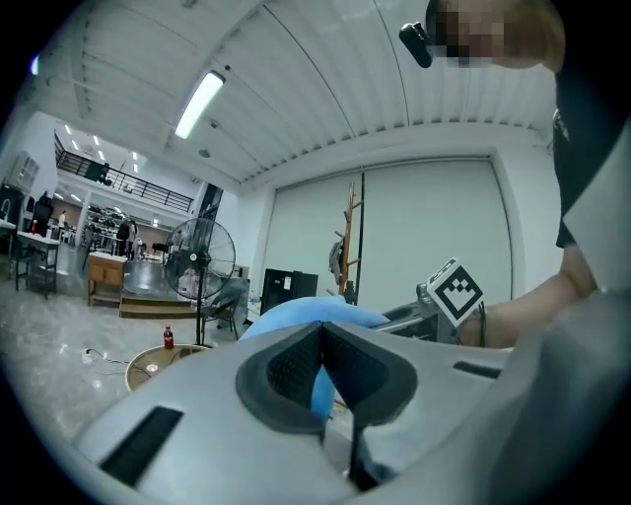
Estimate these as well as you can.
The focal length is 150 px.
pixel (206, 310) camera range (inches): 61
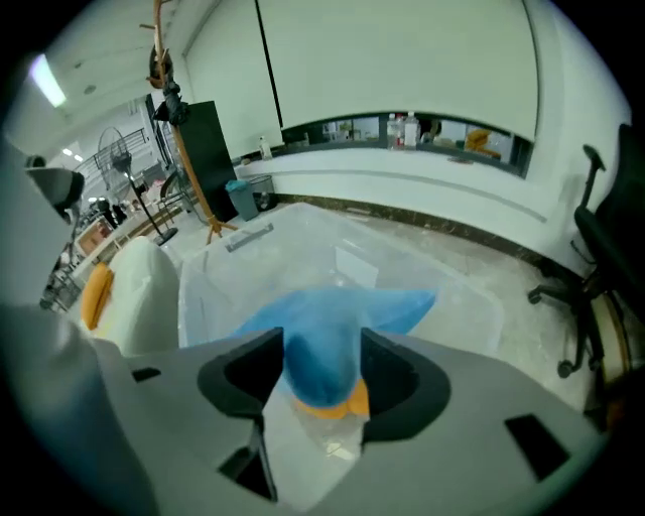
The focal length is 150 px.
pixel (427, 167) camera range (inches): 23
